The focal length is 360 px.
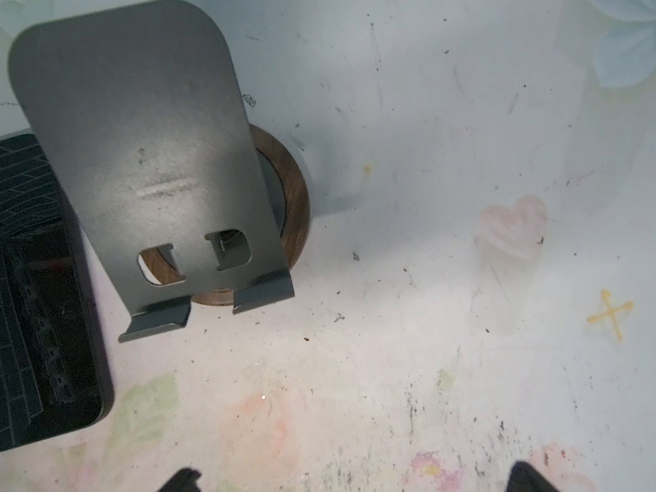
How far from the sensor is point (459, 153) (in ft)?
0.67

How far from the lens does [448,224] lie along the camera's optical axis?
7.85 inches

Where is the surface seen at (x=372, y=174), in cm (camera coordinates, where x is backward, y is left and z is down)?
(-20.6, -2.5, -3.6)

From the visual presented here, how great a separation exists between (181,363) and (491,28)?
0.807ft

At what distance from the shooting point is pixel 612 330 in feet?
0.61

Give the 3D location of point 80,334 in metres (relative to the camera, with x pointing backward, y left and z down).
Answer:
(-0.197, 0.129, 0.044)

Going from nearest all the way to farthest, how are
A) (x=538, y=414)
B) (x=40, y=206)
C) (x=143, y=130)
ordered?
1. (x=143, y=130)
2. (x=538, y=414)
3. (x=40, y=206)

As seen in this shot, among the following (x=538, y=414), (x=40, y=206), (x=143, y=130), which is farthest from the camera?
(x=40, y=206)

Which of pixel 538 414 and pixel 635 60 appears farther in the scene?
pixel 635 60

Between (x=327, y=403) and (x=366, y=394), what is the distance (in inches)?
0.84

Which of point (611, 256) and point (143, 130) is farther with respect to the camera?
point (611, 256)

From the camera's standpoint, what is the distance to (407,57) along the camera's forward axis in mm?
214

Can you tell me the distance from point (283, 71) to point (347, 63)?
0.120 ft

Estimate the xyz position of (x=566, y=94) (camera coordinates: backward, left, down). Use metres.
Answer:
(-0.206, -0.135, -0.079)

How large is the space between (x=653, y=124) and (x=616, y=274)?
0.08 metres

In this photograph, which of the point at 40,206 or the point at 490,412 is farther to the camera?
the point at 40,206

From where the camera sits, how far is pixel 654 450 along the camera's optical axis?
0.582 ft

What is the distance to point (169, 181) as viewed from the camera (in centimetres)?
13.9

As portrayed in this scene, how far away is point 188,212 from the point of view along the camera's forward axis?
0.14m

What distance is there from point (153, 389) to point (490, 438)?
7.10 inches

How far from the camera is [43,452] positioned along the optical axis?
0.640ft

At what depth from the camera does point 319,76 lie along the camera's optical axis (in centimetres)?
21.5

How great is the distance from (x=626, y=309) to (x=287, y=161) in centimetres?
19.8
